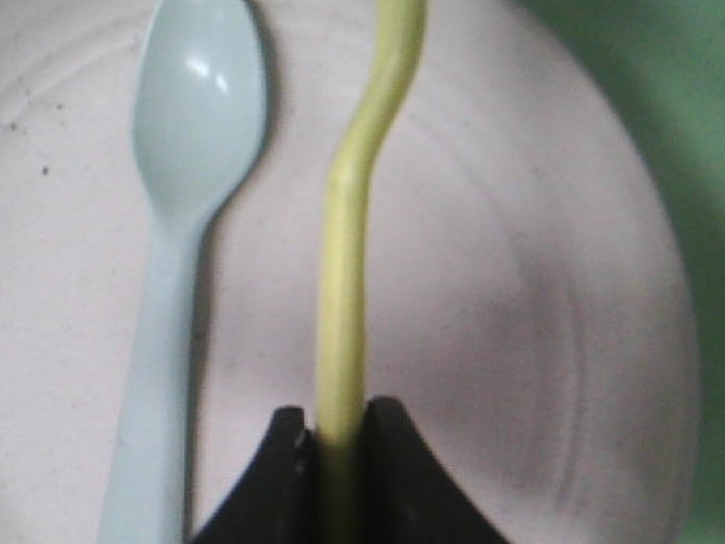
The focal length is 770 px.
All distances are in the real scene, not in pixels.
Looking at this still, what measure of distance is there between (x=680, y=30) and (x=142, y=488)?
157mm

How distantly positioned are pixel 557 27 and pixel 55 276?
13.0 centimetres

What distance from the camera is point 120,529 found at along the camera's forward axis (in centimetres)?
18.0

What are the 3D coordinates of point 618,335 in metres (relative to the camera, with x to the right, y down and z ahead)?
(0.053, 0.013, 0.163)

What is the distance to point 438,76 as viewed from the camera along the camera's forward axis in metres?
0.169

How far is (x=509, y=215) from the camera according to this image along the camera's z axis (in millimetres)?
175

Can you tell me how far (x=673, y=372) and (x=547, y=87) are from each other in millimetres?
61

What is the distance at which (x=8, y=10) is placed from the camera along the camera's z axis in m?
0.171

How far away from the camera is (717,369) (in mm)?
173

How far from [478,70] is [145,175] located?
0.079m

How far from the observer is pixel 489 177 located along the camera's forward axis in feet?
0.571

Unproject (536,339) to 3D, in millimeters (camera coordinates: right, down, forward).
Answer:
(39, 15, 177)

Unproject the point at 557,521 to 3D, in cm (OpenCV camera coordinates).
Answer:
(4.2, 5.3, 17.1)

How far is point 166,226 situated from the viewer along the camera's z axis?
0.586 ft

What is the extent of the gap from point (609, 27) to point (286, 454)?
12.5 cm

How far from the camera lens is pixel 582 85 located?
0.152 meters

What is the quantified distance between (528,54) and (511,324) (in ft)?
0.193

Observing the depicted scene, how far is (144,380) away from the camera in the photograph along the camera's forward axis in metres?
0.180
